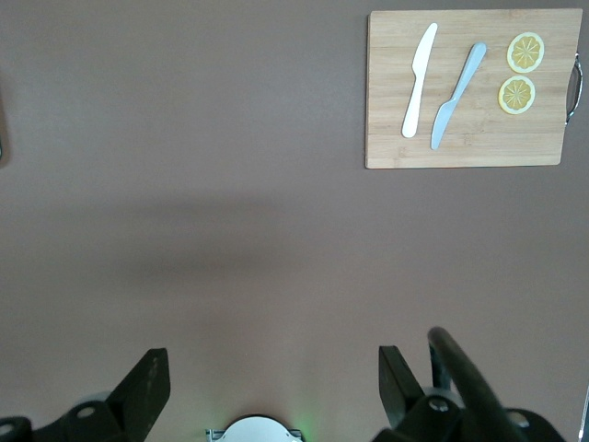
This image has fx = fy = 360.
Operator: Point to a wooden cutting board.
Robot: (488,136)
